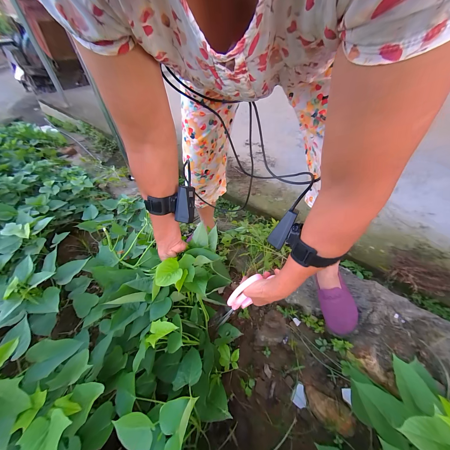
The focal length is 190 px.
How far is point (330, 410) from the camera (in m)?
0.439
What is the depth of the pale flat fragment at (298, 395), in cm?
48.0
